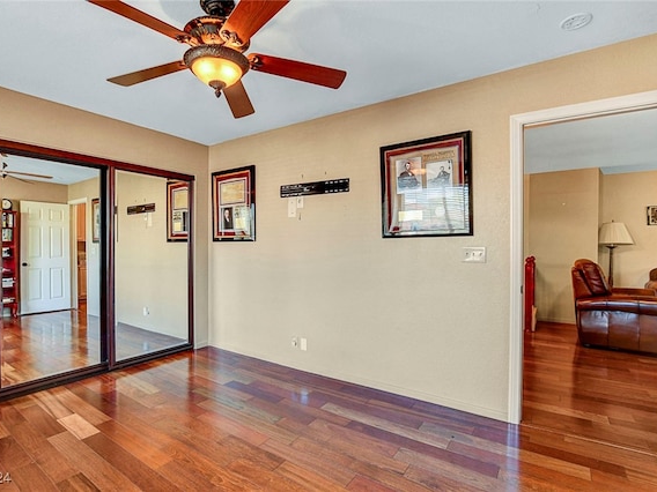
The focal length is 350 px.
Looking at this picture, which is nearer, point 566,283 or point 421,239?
point 421,239

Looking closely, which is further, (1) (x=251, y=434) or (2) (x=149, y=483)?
(1) (x=251, y=434)

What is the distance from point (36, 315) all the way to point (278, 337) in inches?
128

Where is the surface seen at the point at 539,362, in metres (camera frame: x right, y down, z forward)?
(2.23, 1.24, 3.80)

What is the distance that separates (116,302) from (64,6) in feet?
8.60

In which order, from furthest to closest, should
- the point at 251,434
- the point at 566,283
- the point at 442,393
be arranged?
the point at 566,283
the point at 442,393
the point at 251,434

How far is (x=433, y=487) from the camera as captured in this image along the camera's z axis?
1818 millimetres

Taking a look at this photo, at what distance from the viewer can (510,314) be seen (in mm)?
2487

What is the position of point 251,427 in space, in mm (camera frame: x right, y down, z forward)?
(-528, 1243, 2362)

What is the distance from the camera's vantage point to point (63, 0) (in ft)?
5.59

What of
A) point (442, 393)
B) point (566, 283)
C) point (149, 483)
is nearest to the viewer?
point (149, 483)

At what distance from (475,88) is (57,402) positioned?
4.01 m

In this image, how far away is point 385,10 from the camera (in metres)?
1.85

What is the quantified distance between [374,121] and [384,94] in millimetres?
251

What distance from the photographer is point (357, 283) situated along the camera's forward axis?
10.3 feet

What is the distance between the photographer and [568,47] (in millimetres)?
2221

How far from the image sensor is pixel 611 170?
6.04m

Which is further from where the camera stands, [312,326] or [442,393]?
[312,326]

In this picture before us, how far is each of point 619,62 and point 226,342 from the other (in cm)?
420

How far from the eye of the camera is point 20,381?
2.87 m

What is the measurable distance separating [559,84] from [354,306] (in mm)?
2204

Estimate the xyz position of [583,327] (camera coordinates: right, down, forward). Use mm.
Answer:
(3023, 971, 4271)

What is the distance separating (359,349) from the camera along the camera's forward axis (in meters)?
3.14
